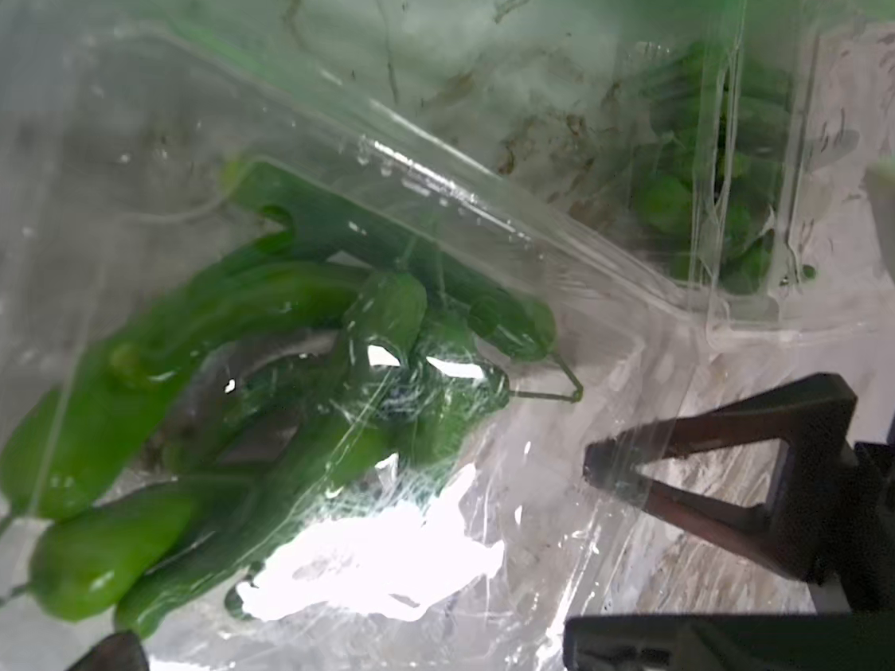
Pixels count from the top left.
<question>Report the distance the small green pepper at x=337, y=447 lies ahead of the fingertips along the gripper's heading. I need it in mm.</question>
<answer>53 millimeters.</answer>
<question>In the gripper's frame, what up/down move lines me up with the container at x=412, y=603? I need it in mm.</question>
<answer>Down: 96 millimeters.</answer>
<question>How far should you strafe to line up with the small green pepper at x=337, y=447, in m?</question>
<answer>Left: 0.020 meters.</answer>
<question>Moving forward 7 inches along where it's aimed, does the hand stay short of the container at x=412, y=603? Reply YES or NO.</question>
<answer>NO.</answer>
